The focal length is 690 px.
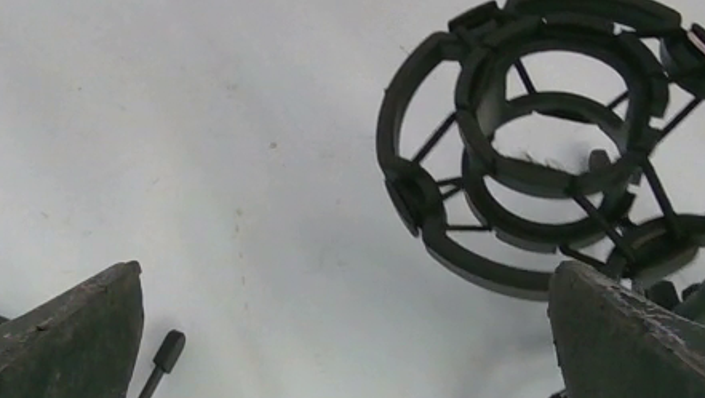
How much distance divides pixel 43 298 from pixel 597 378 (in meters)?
0.354

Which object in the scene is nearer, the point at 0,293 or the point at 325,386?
the point at 325,386

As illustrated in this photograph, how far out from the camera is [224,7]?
46.7cm

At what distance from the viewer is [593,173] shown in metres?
0.177

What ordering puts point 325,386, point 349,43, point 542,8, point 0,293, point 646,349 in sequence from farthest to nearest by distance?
point 349,43 > point 0,293 > point 325,386 > point 542,8 > point 646,349

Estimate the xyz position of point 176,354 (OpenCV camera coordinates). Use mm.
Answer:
(-95, 84, 373)

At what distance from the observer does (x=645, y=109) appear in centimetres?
18.4

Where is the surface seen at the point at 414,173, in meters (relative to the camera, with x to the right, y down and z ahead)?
(0.018, -0.007, 0.195)

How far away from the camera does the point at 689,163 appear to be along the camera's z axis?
1.305 ft

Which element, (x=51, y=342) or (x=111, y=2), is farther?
(x=111, y=2)

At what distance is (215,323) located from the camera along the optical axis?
383 mm

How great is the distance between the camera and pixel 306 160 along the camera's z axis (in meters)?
0.417

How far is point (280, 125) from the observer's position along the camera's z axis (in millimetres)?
428

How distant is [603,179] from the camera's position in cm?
17.6

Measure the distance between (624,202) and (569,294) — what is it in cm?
5.7

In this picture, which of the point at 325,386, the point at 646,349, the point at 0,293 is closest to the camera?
the point at 646,349

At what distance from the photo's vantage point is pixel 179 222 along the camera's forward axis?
0.408 metres

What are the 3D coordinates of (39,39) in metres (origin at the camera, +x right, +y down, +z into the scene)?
(-0.215, -0.110, 0.468)

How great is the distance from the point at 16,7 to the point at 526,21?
41.1 centimetres

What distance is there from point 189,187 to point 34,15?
0.603 feet

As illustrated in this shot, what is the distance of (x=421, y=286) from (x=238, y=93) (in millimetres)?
170

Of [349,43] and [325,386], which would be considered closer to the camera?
[325,386]

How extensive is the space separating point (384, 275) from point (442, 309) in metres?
0.037
